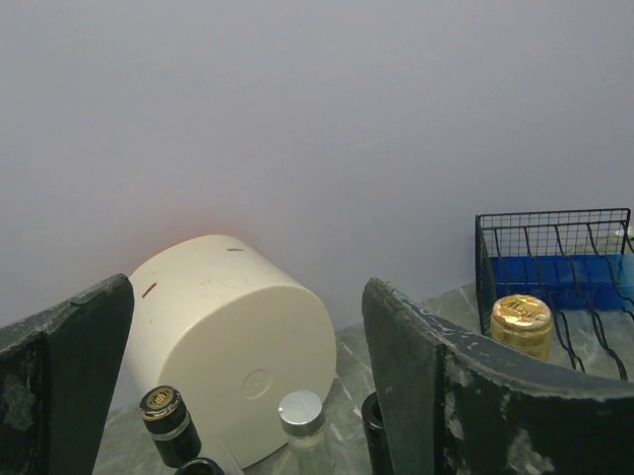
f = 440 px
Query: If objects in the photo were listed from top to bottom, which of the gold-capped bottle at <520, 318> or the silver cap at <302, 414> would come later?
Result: the silver cap
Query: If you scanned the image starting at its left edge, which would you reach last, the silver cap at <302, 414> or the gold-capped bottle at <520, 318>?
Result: the gold-capped bottle
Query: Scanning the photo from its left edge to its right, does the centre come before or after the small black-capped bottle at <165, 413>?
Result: after
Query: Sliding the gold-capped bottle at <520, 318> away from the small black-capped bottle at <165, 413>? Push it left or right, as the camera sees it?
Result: right
